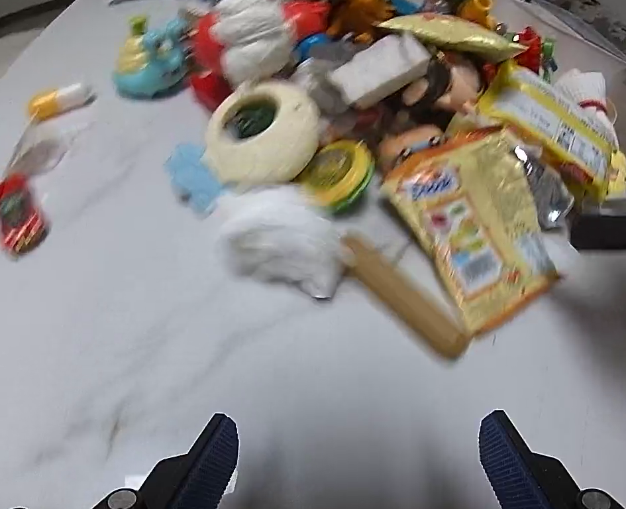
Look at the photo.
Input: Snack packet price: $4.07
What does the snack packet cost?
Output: The snack packet costs $4.07.
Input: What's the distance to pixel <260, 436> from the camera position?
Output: 163 mm.
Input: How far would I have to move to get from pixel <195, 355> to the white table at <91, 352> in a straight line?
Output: 54 mm.
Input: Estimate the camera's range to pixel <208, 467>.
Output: 90 mm.
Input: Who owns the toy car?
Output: Can't tell from the photo.
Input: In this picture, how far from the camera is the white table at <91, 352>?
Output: 176 mm.
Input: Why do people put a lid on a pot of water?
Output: A lid traps heat, so the water boils faster.
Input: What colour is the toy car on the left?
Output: The toy car is mostly red.
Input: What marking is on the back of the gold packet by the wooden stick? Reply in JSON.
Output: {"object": "gold packet", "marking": "barcode"}
